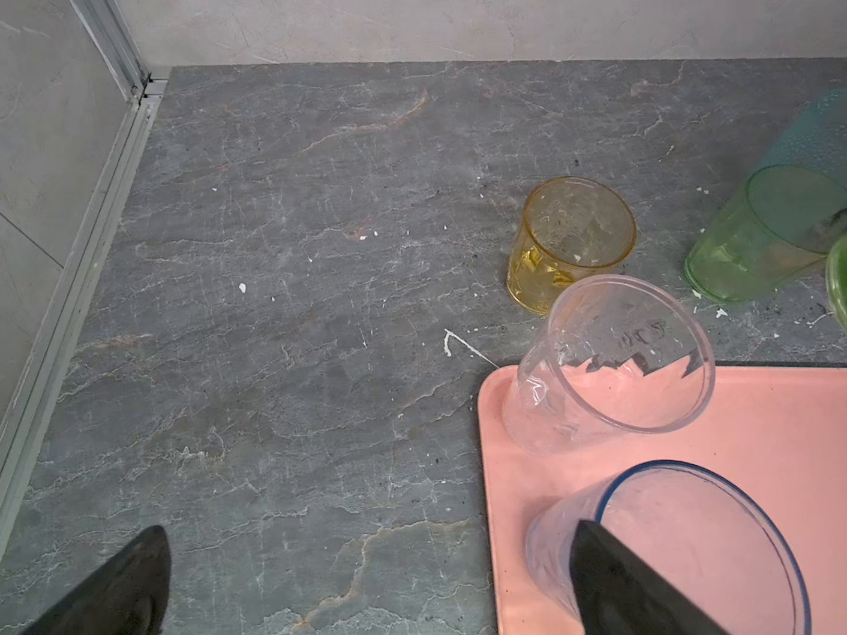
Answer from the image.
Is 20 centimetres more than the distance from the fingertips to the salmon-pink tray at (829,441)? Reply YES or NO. NO
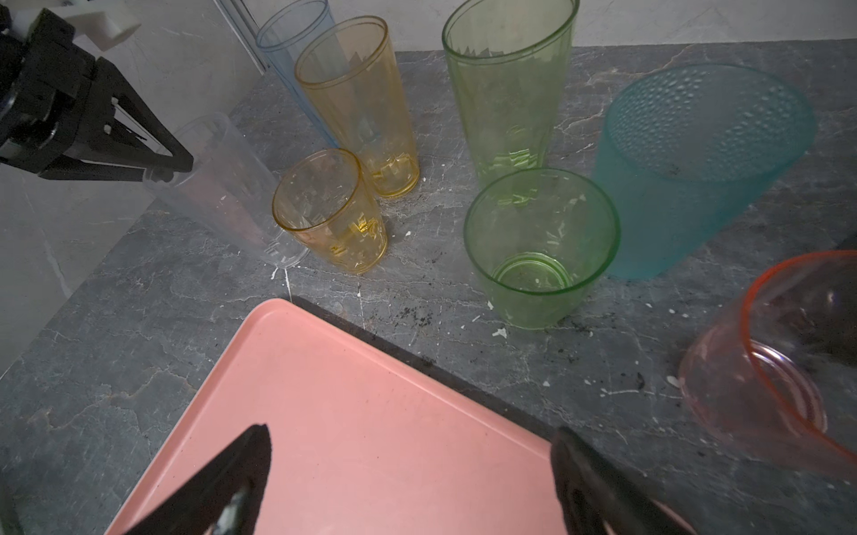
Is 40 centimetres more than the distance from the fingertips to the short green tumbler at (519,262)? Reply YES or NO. YES
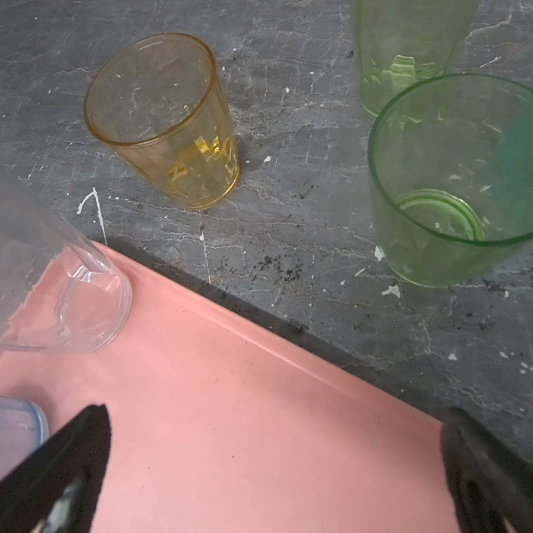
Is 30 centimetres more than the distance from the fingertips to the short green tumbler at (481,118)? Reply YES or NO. YES
